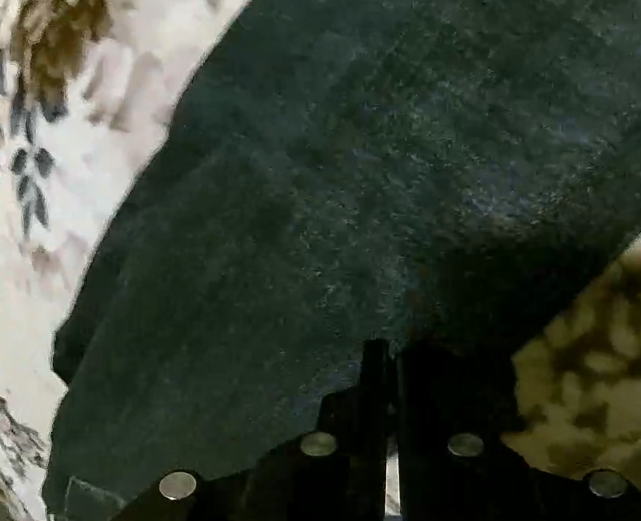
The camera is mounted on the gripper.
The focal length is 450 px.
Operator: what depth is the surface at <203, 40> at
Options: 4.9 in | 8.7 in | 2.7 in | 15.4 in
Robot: 8.7 in
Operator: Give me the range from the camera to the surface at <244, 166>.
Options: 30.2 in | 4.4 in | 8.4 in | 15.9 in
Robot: 8.4 in
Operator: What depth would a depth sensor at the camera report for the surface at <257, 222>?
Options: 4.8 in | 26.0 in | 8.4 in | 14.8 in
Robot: 8.4 in
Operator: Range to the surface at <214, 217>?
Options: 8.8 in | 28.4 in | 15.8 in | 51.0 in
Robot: 8.8 in
